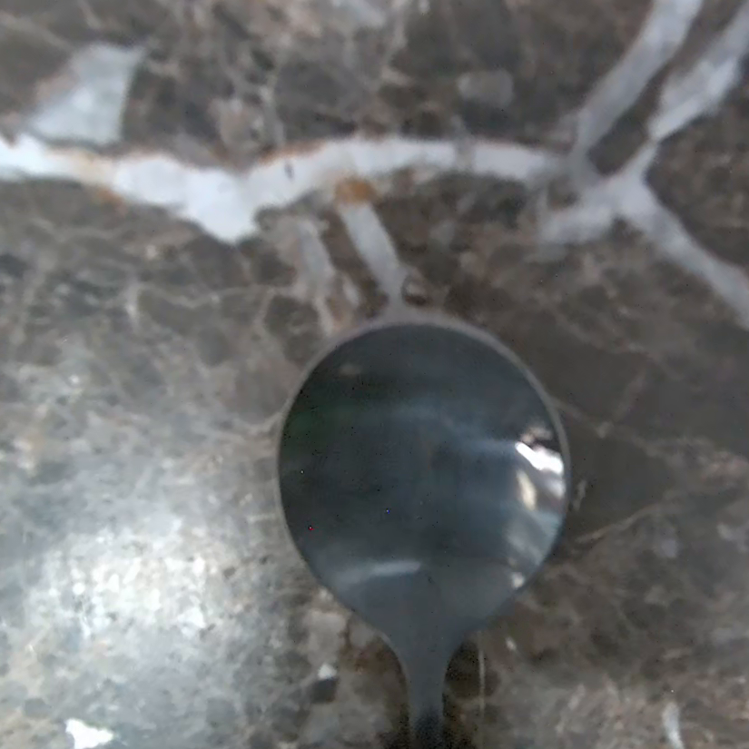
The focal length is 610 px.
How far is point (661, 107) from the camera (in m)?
0.07
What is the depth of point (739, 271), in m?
0.07
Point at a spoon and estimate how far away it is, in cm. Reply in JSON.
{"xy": [424, 440], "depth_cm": 7.6}
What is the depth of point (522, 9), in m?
0.07
